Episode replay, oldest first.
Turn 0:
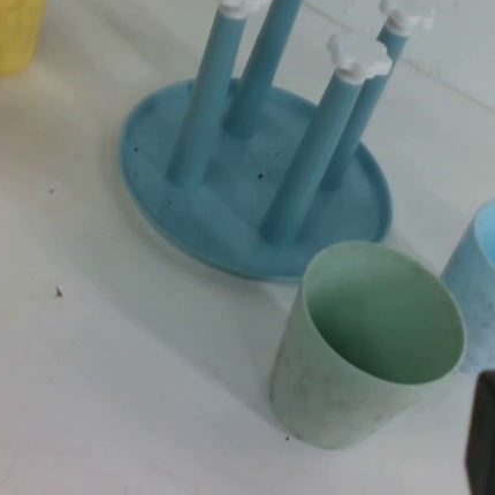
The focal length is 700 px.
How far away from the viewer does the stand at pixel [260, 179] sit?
475 millimetres

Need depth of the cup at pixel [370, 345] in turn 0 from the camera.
362 millimetres

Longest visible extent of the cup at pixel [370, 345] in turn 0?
101 millimetres

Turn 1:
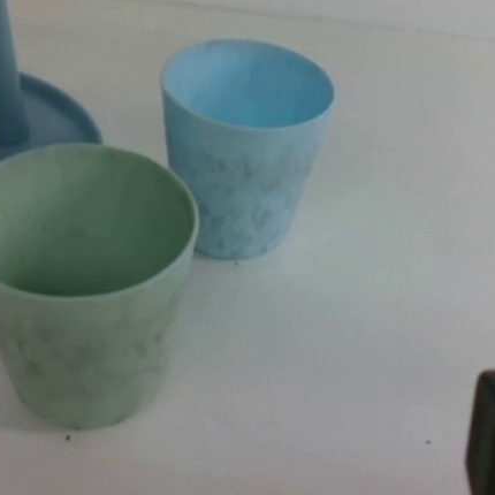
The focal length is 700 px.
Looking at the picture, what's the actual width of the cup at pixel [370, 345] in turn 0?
71 millimetres

